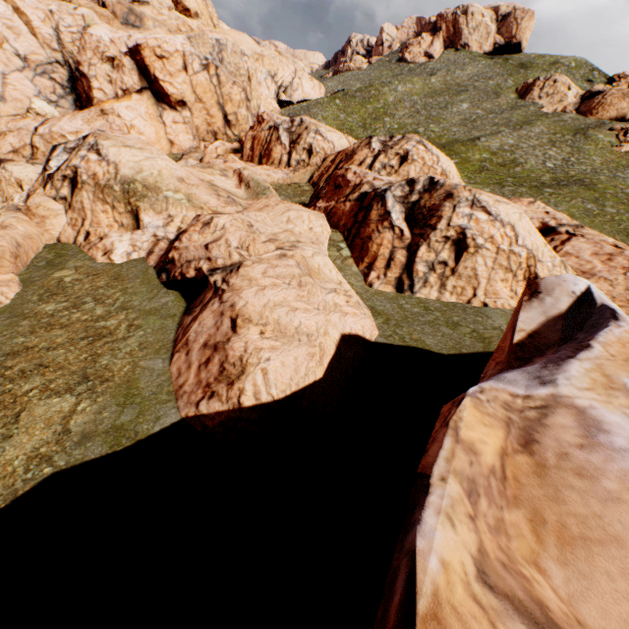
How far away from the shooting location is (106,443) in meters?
10.1

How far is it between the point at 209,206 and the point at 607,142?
66430 millimetres

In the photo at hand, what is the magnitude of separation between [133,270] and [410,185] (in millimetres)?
19047

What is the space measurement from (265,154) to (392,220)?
3125 cm

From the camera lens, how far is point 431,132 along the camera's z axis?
60625 millimetres

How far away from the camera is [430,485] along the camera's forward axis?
3.08 meters

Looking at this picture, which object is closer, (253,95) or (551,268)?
(551,268)

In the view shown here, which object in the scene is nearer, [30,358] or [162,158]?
[30,358]

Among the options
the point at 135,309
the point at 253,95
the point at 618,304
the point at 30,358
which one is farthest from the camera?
the point at 253,95

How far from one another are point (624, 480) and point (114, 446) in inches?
477

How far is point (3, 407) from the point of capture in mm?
11062

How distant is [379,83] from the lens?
74062mm

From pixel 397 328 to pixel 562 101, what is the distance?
81960mm

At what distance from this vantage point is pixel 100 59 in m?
45.9

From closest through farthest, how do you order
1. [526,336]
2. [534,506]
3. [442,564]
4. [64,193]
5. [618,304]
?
1. [442,564]
2. [534,506]
3. [526,336]
4. [618,304]
5. [64,193]

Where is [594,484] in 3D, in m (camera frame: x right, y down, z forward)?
(3.30, 2.00, 3.72)

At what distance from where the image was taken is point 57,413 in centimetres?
1098

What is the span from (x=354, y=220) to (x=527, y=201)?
51.0 ft

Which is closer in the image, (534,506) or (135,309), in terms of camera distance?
(534,506)

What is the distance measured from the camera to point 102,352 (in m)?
13.7

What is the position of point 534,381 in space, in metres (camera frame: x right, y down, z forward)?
(3.66, 1.12, 5.24)

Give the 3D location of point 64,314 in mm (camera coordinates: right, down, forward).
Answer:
(-12365, -24, 15547)

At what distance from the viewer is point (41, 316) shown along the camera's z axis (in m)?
15.3
